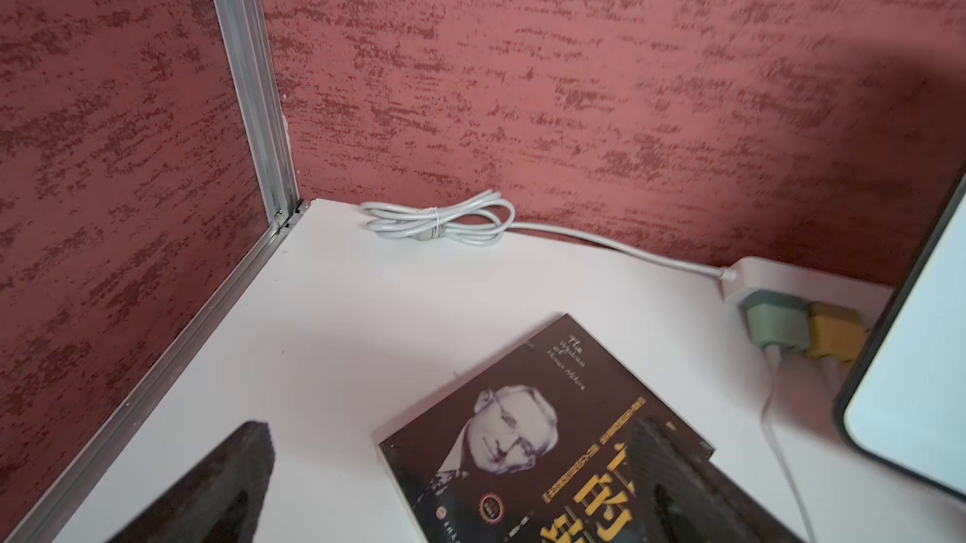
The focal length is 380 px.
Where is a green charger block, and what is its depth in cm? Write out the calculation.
Location: (777, 317)
Endpoints: (775, 292), (775, 344)
Size in the image = 344 - 292 = 52 px
Actual size ≈ 4.8 cm
Distance = focal length * actual size / size in the image = 380 * 4.8 / 52 = 35.1 cm
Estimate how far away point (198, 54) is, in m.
0.363
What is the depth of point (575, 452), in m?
0.276
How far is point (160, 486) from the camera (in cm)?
25.3
